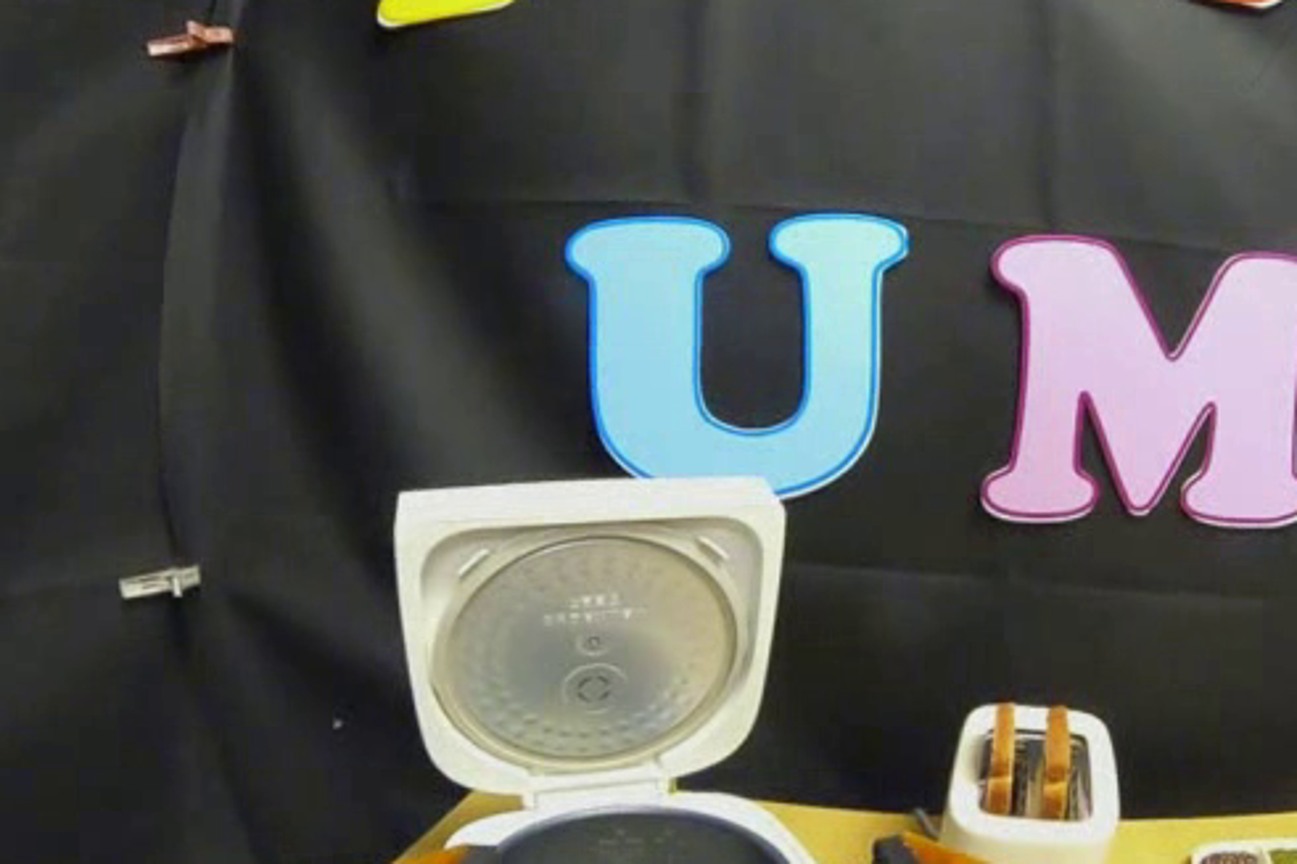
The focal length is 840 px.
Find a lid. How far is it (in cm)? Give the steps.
Position in the image: (595, 579)
Edge pixels: (405, 647), (771, 627)
Size in the image = √((771 − 405)² + (647 − 627)²) = 367 px
Actual size ≈ 23.7 cm
Depth = focal length × actual size ÷ size in the image = 840 × 23.7 ÷ 367 = 54.2 cm
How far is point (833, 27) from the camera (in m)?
0.739
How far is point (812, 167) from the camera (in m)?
0.765
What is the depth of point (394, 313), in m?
0.857
